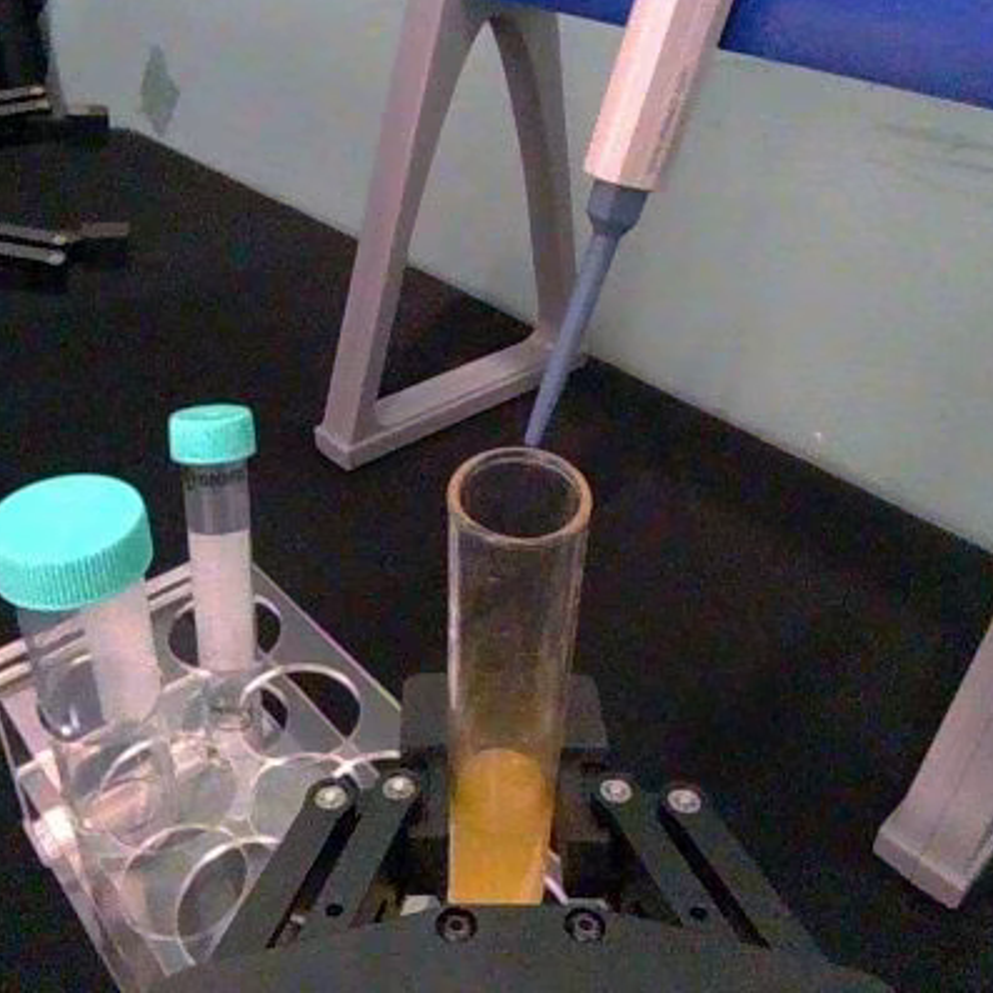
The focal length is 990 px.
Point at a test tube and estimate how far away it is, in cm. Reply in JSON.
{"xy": [529, 586], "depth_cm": 11.8}
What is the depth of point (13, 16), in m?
0.914
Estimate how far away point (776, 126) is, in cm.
43.1
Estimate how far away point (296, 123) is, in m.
0.698
